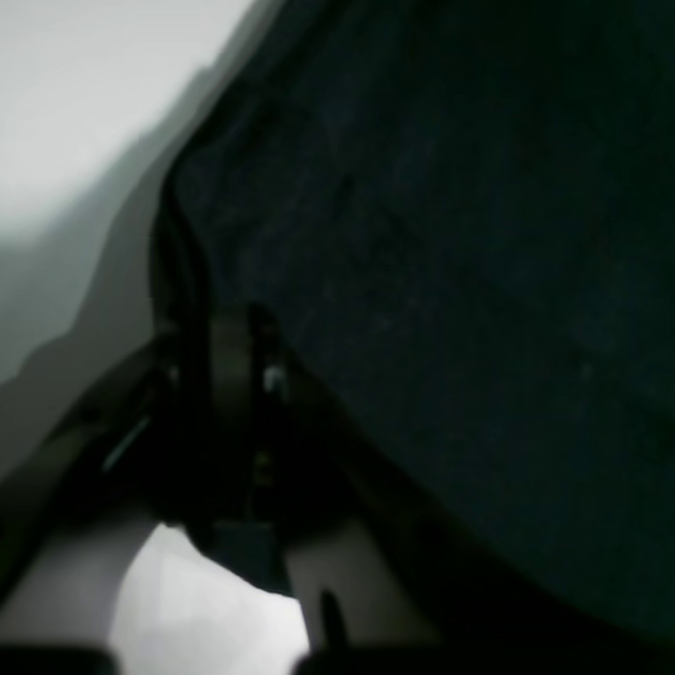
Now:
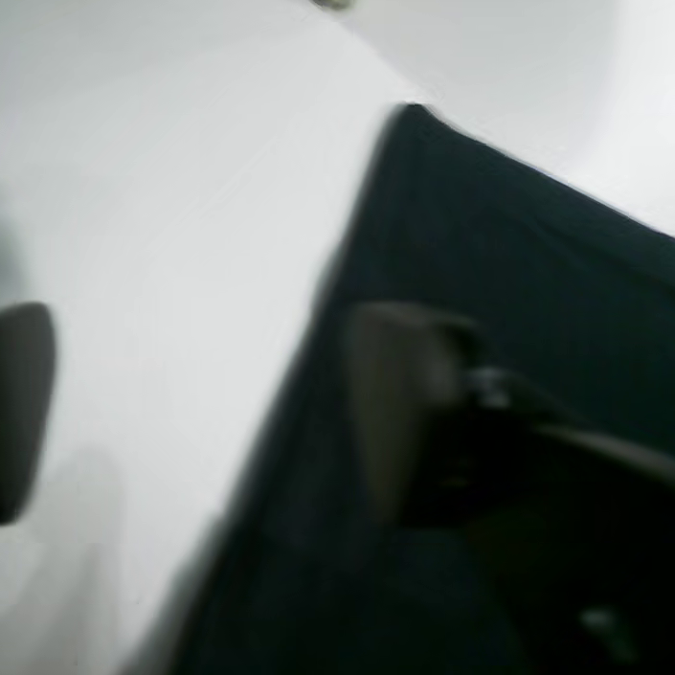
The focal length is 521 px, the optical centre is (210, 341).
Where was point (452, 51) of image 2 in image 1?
out of view
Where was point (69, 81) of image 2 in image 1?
out of view
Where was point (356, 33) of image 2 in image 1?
out of view
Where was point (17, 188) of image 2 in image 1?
out of view
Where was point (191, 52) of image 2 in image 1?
out of view
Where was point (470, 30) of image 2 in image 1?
out of view
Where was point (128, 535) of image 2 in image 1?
out of view
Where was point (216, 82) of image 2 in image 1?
out of view
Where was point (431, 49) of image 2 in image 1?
out of view
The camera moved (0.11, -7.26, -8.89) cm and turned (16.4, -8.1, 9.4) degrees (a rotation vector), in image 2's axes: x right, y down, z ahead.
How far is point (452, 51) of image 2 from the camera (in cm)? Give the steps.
Same point in image 1: out of view, so can't triangulate
Depth by eye ≈ 34.4 cm
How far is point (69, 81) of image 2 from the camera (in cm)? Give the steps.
Same point in image 1: out of view, so can't triangulate
Depth by eye ≈ 28.7 cm
